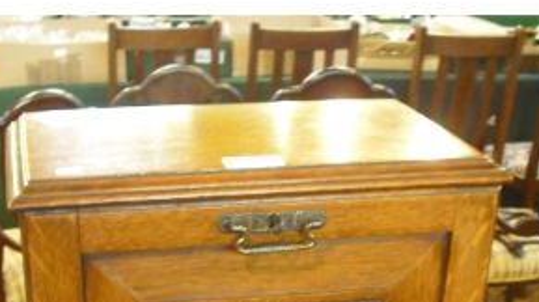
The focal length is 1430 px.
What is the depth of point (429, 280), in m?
1.298
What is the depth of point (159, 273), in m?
1.237
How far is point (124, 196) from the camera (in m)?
1.189
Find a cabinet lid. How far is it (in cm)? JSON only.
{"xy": [232, 151], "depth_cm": 126.7}
